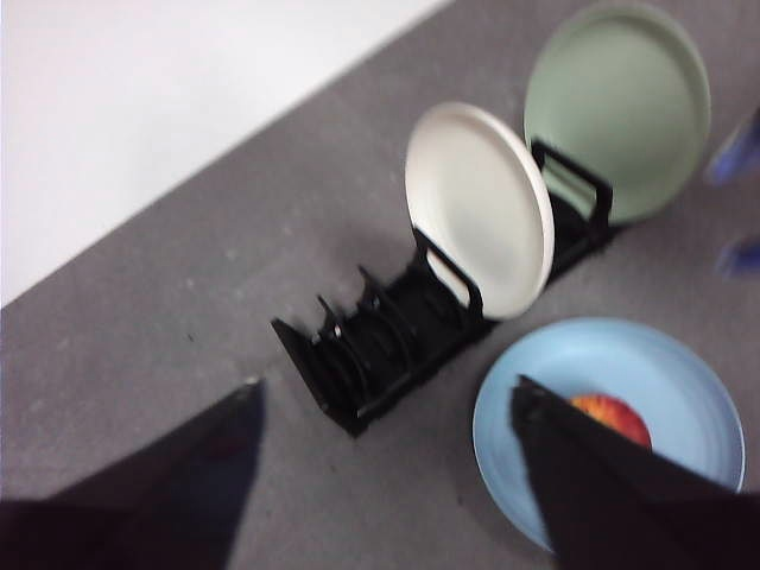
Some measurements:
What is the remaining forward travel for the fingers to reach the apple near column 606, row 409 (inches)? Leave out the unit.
9.0
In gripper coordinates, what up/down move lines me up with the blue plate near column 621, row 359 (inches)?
6.2 down
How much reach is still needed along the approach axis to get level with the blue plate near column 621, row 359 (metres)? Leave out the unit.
0.311
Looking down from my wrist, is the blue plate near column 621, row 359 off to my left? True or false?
False
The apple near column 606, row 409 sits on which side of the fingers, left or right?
right
